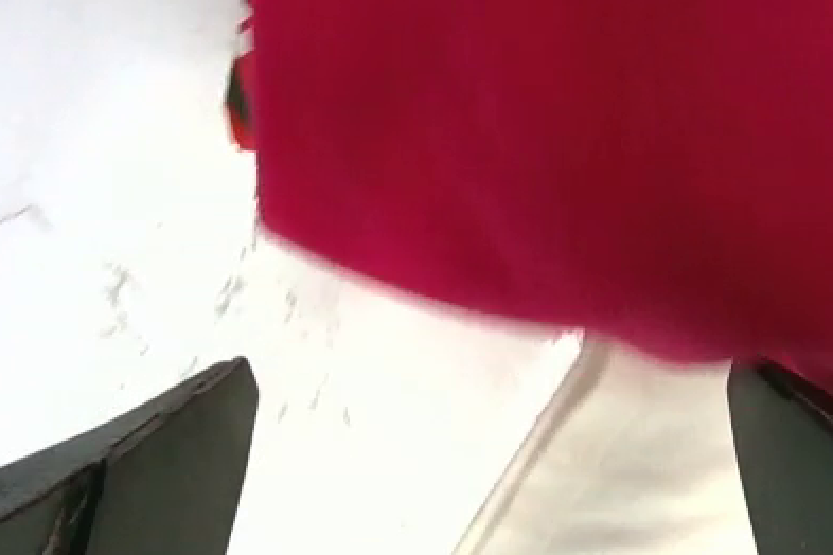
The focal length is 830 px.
| the cloth at column 719, row 60 left/right of gripper | right |
| remaining end effector advance to the cloth at column 719, row 60 (cm) | 2 |
